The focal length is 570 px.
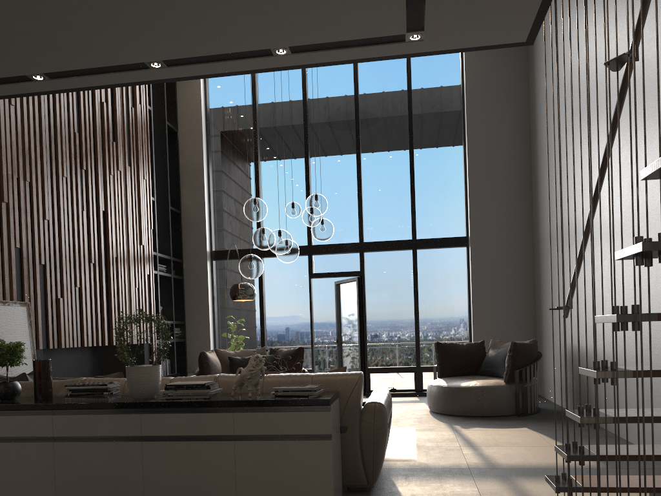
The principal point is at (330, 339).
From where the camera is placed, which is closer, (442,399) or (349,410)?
(349,410)

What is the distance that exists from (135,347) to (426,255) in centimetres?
470

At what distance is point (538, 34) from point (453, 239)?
305cm

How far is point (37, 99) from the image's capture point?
5624mm

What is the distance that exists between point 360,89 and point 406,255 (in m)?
2.83

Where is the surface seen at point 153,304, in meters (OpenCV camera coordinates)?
(-2.51, -0.50, 7.99)

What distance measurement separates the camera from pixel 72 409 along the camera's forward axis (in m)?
3.44

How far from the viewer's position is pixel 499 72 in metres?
8.71

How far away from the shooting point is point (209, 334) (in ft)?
31.0

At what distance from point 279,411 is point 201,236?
22.3 feet

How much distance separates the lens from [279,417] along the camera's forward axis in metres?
3.26

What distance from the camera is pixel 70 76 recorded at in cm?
337

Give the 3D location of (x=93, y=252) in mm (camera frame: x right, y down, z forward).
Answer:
(-2715, -1005, 6467)

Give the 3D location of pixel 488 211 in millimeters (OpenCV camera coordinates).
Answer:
(2449, -1994, 8769)

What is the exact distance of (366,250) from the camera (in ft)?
30.2

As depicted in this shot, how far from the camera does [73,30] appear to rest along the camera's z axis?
2859 mm

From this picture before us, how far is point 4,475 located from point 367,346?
21.1ft

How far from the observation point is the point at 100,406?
134 inches

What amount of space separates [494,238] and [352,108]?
317cm

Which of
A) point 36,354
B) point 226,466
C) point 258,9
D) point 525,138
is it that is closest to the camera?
point 258,9

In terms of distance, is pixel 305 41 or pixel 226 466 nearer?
pixel 305 41

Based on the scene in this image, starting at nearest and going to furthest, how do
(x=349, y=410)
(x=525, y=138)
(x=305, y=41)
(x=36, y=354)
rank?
(x=305, y=41) → (x=349, y=410) → (x=36, y=354) → (x=525, y=138)

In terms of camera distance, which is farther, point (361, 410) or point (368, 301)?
point (368, 301)
